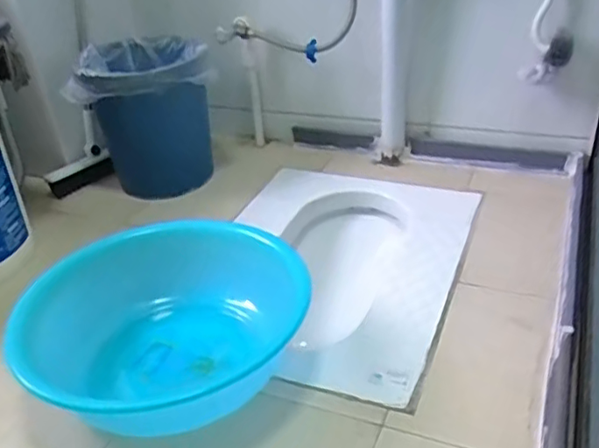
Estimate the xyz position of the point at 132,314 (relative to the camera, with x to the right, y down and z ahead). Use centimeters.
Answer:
(-22.8, 12.4, 83.3)

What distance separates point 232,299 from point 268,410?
190mm

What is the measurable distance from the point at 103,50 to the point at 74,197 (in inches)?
12.06

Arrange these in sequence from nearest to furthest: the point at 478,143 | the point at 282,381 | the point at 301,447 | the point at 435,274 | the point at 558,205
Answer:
1. the point at 301,447
2. the point at 282,381
3. the point at 435,274
4. the point at 558,205
5. the point at 478,143

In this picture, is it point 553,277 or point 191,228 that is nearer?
point 191,228

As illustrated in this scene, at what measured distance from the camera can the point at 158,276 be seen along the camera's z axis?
85.1 cm

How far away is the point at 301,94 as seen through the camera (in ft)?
4.17

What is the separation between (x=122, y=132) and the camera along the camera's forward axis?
114.7cm

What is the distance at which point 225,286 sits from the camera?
0.87 m

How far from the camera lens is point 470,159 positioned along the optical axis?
1251mm

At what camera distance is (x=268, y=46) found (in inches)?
47.66

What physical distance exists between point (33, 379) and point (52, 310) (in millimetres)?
105

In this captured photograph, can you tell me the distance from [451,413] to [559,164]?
658mm

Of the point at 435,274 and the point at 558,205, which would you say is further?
the point at 558,205

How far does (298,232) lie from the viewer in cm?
130.1

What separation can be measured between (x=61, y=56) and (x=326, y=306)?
0.74 meters

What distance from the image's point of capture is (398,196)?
1164 millimetres

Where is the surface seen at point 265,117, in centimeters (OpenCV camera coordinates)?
(-7.5, -23.7, 135.8)

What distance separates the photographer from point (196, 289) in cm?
88.3

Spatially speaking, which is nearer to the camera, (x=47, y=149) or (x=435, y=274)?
(x=435, y=274)

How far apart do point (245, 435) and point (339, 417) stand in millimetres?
113

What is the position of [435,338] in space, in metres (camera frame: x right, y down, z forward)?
(0.191, 0.160, 0.854)

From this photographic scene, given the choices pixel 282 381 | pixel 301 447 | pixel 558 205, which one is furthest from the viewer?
pixel 558 205
